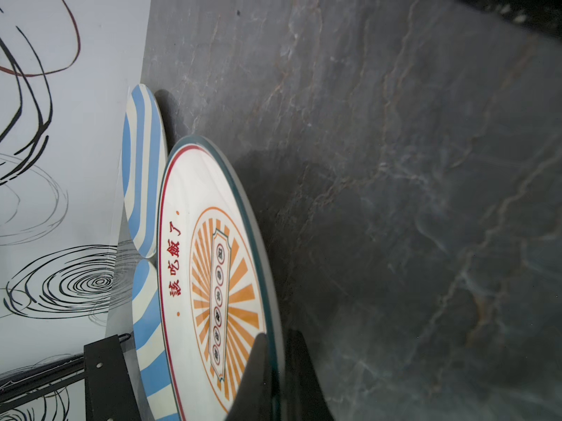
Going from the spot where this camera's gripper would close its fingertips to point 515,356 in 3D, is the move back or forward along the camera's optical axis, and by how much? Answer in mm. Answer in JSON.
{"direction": "back", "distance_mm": 26}

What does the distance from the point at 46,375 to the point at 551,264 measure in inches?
47.23

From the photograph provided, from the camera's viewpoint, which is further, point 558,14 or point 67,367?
point 67,367

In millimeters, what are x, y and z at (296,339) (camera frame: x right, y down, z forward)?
(6, 44, 87)

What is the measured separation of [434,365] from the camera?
0.084 metres

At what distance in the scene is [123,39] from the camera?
1.032ft

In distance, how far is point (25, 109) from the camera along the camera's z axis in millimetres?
316

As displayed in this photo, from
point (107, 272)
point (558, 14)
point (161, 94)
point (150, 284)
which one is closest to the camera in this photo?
point (558, 14)

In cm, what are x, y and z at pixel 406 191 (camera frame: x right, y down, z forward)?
(4.6, -0.7, 8.8)

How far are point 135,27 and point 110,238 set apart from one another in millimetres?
419

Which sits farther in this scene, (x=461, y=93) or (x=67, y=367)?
(x=67, y=367)

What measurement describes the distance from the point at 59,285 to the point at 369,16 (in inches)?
31.10

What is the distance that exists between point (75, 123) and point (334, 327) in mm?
451

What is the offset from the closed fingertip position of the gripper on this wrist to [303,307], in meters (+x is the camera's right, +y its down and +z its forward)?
(0.012, -0.002, 0.032)

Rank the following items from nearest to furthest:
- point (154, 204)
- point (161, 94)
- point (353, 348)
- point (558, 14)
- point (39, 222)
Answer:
point (558, 14) < point (353, 348) < point (161, 94) < point (154, 204) < point (39, 222)

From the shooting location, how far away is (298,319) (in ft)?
0.429

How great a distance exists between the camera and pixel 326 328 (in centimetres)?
11.7

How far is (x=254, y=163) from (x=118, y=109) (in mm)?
346

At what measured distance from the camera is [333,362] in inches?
4.53

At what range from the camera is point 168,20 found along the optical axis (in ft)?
0.784

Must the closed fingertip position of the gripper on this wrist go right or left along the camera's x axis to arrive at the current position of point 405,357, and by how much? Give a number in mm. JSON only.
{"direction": "right", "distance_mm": 48}

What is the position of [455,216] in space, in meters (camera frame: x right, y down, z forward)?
(0.057, 0.002, 0.078)

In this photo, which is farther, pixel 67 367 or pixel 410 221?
pixel 67 367

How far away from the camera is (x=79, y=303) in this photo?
0.655 metres

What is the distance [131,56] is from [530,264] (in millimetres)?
444

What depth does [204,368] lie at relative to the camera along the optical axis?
20.1 centimetres

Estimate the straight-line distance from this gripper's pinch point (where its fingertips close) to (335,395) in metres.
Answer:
0.048
